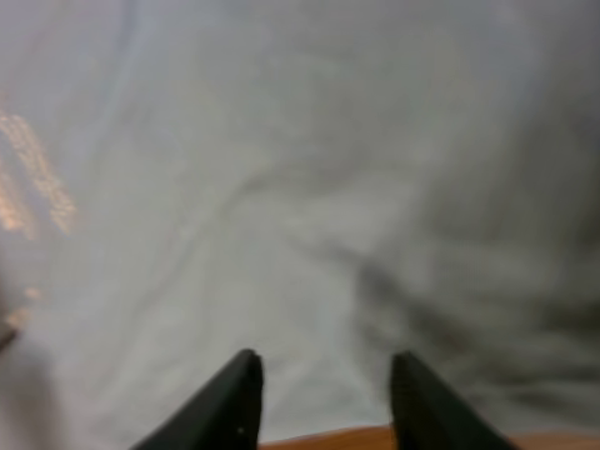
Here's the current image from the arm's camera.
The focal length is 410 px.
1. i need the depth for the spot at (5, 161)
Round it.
Approximately 24 cm.
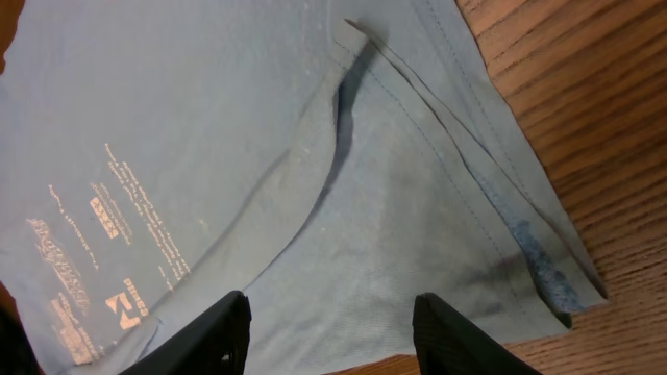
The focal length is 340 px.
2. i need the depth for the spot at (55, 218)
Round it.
Approximately 35 cm.
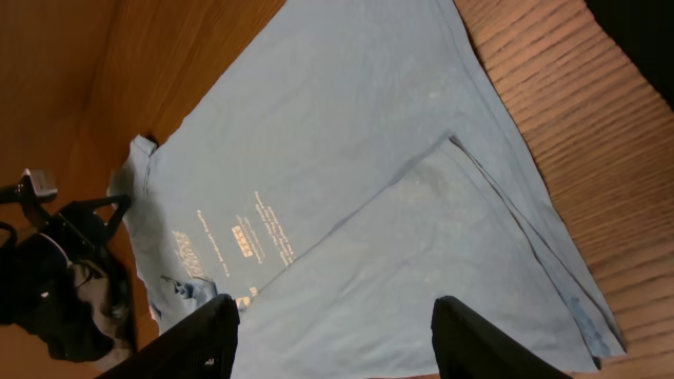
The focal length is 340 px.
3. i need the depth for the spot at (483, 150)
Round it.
Approximately 24 cm.
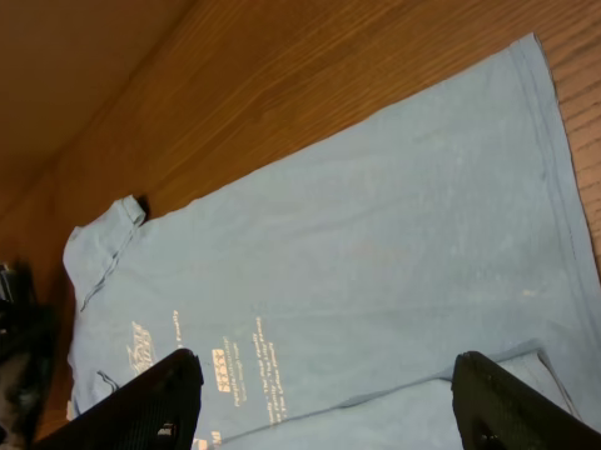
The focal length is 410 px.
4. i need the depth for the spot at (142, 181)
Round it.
Approximately 50 cm.
